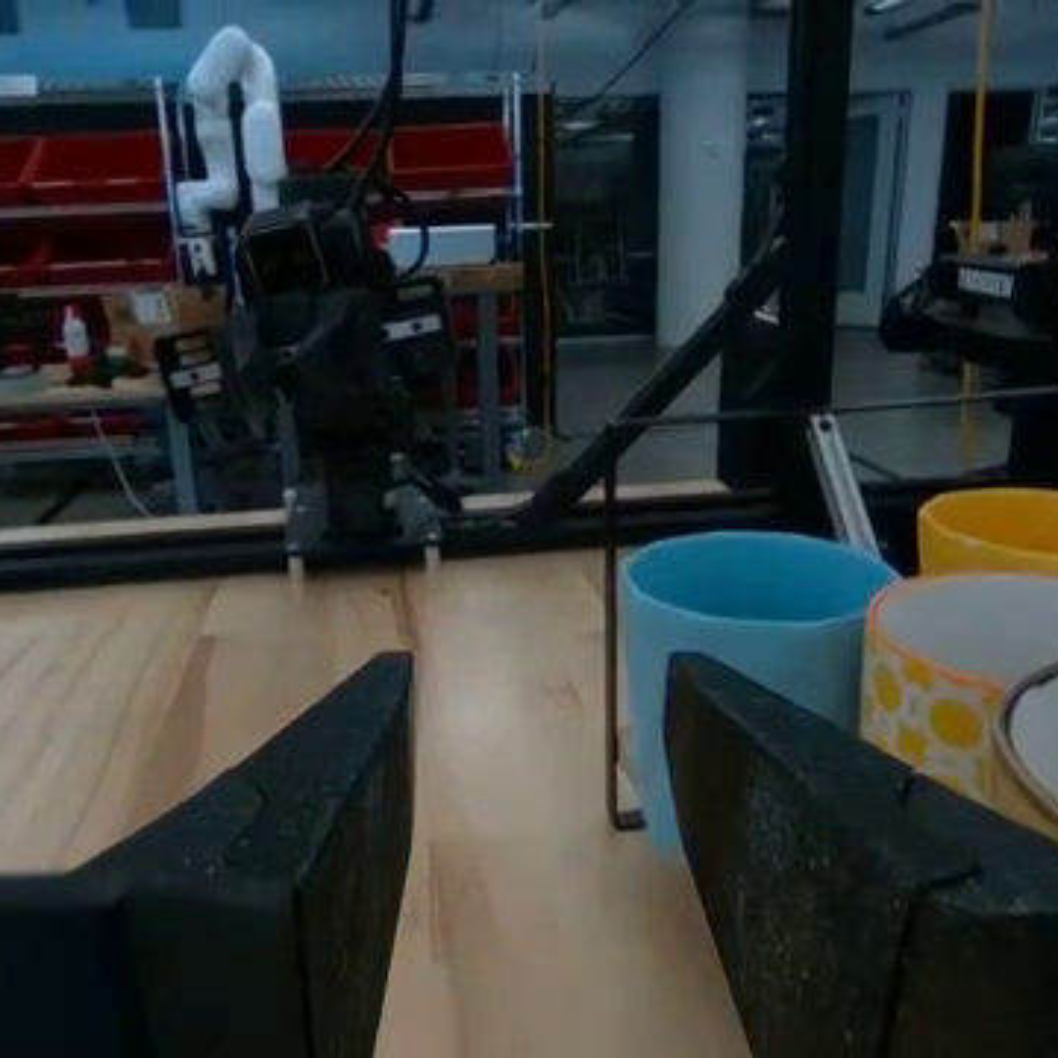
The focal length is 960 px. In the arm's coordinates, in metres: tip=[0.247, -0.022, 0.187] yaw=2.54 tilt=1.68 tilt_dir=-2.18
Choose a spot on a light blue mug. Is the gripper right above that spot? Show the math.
Light blue mug: at (753, 598)
Going straight down, the gripper lands: below the picture
Offset right in the picture ≈ 0.090 m
Offset up in the picture ≈ 0.226 m
Picture right, in the arm's axes = (cos(yaw), sin(yaw)) = (cos(2.54), sin(2.54)) = (-0.824, 0.566)
Picture up, in the arm's axes = (-sin(yaw), cos(yaw)) = (-0.566, -0.824)
Move = offset right × picture right + offset up × picture up = 0.090 × (-0.824, 0.566) + 0.226 × (-0.566, -0.824) = (-0.202, -0.135) m
New position = tip + move = (0.247, -0.022) + (-0.202, -0.135) = (0.045, -0.157) m
Distance to move = √((-0.202)² + (-0.135)²) = 0.243 m
Lined up (within 0.02 m)? 0.243 ≥ 0.02, so no
